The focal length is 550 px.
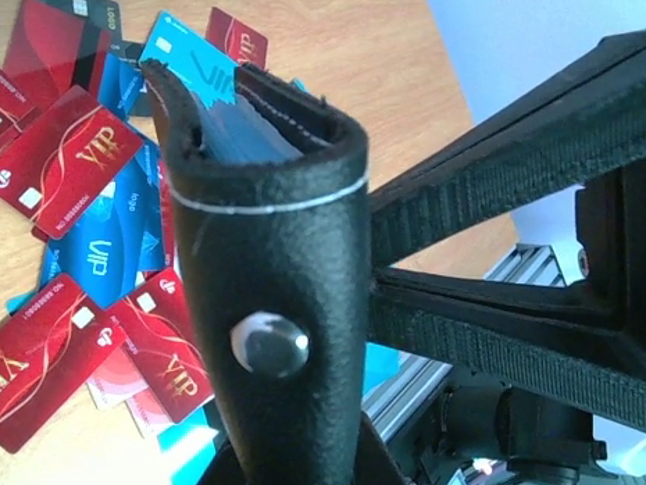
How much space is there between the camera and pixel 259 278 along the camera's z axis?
45 mm

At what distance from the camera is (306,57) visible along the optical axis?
47.8cm

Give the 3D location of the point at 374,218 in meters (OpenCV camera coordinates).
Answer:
(0.009, -0.004, 0.093)

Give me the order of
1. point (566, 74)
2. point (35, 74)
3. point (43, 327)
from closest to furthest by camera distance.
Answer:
point (566, 74) → point (43, 327) → point (35, 74)

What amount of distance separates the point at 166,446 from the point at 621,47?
320 millimetres

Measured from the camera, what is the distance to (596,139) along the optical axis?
0.250ft

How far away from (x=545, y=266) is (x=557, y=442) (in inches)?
13.99

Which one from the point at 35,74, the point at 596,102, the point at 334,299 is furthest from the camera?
the point at 35,74

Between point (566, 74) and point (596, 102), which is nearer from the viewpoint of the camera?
point (596, 102)

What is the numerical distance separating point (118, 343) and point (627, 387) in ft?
0.94

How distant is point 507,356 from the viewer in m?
0.09

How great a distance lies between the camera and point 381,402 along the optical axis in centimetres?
46.3

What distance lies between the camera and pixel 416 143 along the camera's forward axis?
565mm

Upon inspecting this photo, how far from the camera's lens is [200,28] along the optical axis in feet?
1.33

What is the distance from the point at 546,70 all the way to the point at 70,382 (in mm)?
577

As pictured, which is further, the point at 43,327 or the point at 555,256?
the point at 555,256

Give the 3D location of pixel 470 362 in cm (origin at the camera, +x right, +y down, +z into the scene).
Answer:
(2.6, 2.1, 9.6)

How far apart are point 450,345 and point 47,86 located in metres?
0.31

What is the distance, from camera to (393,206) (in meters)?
0.09

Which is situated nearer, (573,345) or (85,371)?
(573,345)

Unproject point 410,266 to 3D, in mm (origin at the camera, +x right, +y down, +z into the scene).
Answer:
(83, 23, 521)

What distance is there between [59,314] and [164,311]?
0.06m

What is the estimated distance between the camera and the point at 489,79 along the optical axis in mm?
660
